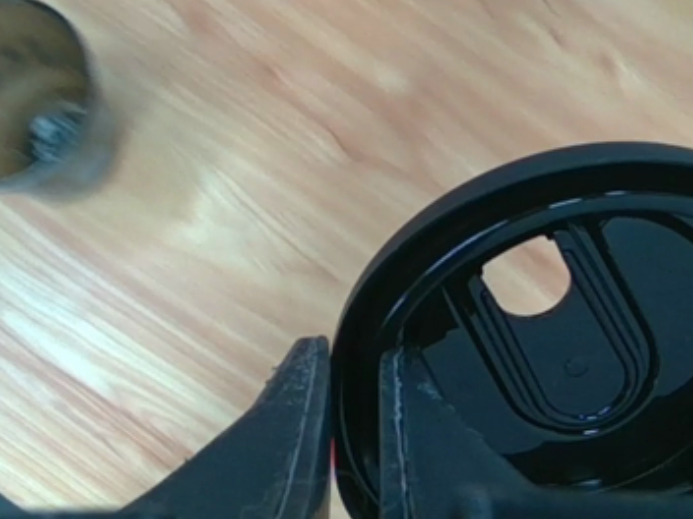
What's the length of the vector from the spot at pixel (465, 81) to the spot at pixel (62, 227) in centimetres?
=> 23.0 cm.
What depth does the camera see the spot at pixel (298, 449) at in centimetres?
=> 9.5 cm.
Would you say the spot at pixel (428, 195) is behind the spot at pixel (479, 449), depth-wise, from the camera's view?
=> Yes.
what's the real distance the spot at pixel (479, 449) to the spot at pixel (298, 449)
Measure in centimetres.
=> 2.0 cm.
the spot at pixel (388, 466) vs the spot at pixel (692, 105), which is further away
=> The spot at pixel (692, 105).
How far does the camera sit from the spot at pixel (465, 81) in centimetres?
=> 45.9 cm.
From where this photo was taken, how far away is the spot at pixel (62, 227) in centimetres?
=> 45.0 cm.
Length of the straight line joining the spot at pixel (388, 466) and the spot at pixel (692, 105) in centimetres?
=> 42.2 cm.
